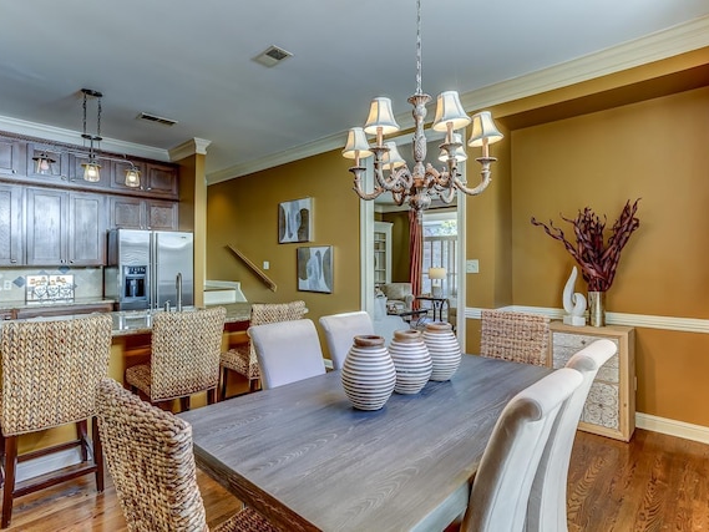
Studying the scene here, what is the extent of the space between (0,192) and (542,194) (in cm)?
515

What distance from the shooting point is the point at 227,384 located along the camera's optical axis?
3483 millimetres

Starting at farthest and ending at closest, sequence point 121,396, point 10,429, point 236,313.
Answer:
1. point 236,313
2. point 10,429
3. point 121,396

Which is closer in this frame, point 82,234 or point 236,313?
point 236,313

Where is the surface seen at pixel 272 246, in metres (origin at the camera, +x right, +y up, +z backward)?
(-1.13, 0.27, -5.54)

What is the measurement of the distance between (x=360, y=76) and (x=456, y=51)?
2.43 ft

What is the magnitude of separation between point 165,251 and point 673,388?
4892 mm

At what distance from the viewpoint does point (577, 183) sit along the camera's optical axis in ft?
11.2

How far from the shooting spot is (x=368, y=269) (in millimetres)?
4466

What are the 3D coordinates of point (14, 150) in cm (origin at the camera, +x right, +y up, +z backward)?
(-341, 116, -397)

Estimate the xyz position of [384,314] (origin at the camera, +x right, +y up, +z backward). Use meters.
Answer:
(0.52, -0.85, -7.07)

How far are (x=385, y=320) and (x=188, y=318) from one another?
465 centimetres

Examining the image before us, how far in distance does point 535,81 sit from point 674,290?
186 cm

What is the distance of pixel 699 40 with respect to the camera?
101 inches

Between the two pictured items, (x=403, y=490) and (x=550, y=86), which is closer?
(x=403, y=490)

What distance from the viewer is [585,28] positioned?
255cm

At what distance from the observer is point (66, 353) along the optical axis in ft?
6.62

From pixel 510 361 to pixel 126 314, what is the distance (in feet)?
9.54

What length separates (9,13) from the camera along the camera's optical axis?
7.54 ft

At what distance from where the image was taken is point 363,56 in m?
2.84

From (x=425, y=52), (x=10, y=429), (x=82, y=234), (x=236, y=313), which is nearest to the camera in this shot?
(x=10, y=429)

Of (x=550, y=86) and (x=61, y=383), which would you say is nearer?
(x=61, y=383)

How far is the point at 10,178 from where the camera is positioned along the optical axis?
12.9 ft
